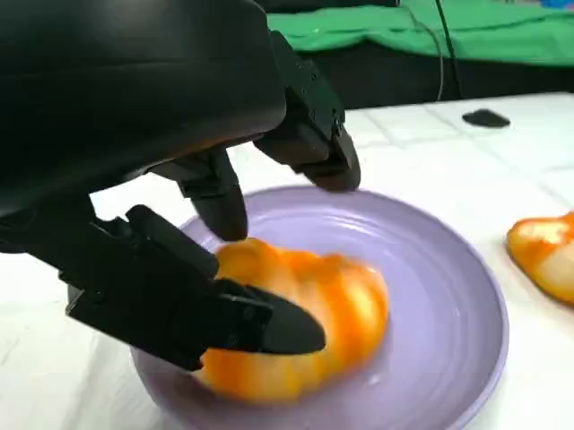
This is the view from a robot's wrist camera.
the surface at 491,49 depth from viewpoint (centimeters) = 47.0
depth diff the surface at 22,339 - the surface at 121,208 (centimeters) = -11.1
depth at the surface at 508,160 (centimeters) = 35.7
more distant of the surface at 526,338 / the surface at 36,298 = surface at 36,298
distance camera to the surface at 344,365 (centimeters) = 15.4
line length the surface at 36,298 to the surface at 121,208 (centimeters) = 10.6
